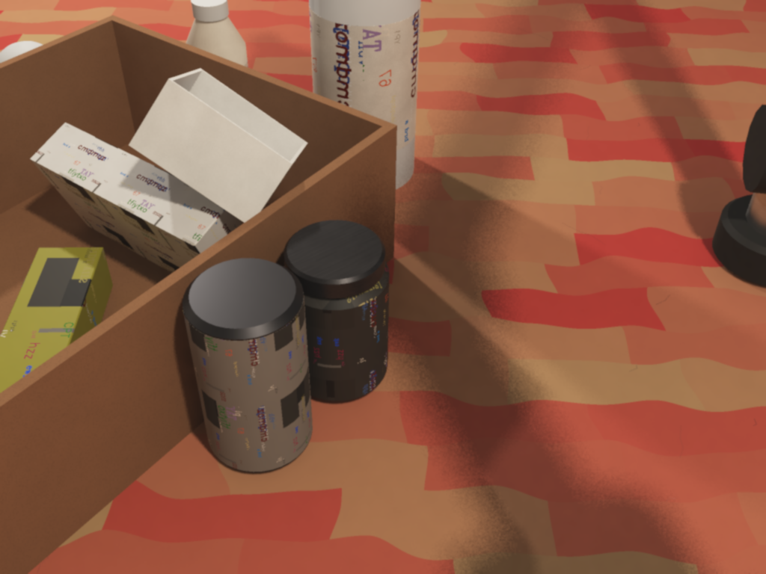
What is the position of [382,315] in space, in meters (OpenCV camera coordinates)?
(0.000, 0.018, 0.538)

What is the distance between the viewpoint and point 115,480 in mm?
507

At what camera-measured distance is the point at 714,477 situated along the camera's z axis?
0.530 metres

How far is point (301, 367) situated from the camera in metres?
0.493

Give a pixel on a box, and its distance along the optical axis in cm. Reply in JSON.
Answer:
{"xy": [132, 199], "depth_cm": 59.3}

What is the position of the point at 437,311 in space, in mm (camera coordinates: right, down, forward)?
(41, 18, 640)

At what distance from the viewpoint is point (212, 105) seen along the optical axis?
61.6cm

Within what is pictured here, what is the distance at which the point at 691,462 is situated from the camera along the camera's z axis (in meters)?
0.538

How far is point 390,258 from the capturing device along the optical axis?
68.3 centimetres

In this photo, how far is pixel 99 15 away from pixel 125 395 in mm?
685

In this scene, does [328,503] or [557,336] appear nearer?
[328,503]

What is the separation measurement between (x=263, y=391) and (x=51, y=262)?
0.224 metres

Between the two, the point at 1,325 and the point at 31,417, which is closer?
the point at 31,417

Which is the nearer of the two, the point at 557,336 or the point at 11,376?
the point at 11,376

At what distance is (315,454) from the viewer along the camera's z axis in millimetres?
539

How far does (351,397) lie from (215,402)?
10.6cm

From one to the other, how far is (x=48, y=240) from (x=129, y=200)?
0.140 m

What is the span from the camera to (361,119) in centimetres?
61.5

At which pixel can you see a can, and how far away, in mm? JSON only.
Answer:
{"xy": [250, 362], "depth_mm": 461}
